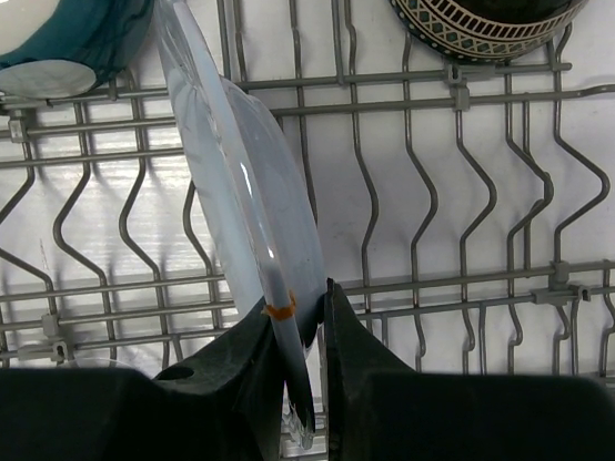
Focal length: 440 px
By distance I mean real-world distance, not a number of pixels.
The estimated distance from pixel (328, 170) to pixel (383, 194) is 3.4 centimetres.
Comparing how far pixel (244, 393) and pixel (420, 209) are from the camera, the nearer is pixel (244, 393).
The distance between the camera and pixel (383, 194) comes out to 24.5 centimetres.
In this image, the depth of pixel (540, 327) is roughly 25.9 centimetres.
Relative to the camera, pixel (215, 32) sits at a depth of 22.9 centimetres.
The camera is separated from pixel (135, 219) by 24.0 centimetres.
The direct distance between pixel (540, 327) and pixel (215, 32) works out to 25.1 centimetres.
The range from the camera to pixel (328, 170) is 24.2 centimetres.
